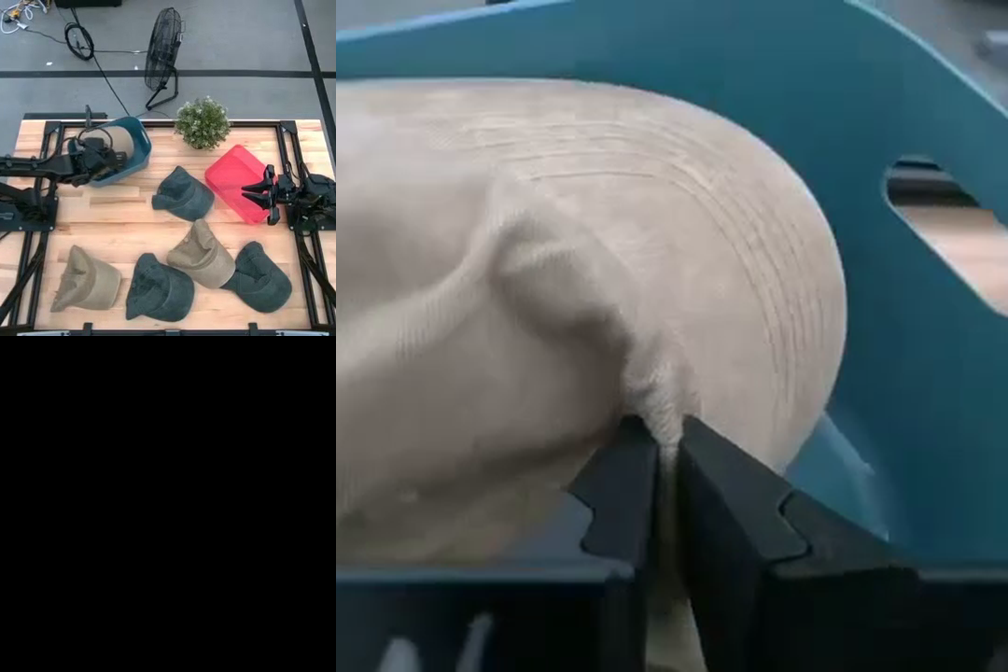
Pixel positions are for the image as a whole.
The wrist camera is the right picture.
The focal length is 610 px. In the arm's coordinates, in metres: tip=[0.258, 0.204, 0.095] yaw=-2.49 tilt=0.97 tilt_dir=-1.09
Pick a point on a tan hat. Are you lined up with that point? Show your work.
Tan hat: pixel (383, 318)
Spot straight below the gripper: (665, 447)
Error right in the image ≈ -0.052 m
Error up in the image ≈ 0.014 m
Image right, in the arm's axes = (cos(yaw), sin(yaw)) = (cos(-2.49), sin(-2.49)) = (-0.795, -0.606)
Image up, in the arm's axes = (-sin(yaw), cos(yaw)) = (0.606, -0.795)
Move = error right * image right + error up * image up = -0.052 * (-0.795, -0.606) + 0.014 * (0.606, -0.795) = (0.050, 0.020) m
New position = tip + move = (0.258, 0.204) + (0.050, 0.020) = (0.308, 0.224) m
Length of the move = sqrt(0.050^2 + 0.020^2) = 0.054 m
Lined up (within 0.02 m)? 0.054 >= 0.02, so no
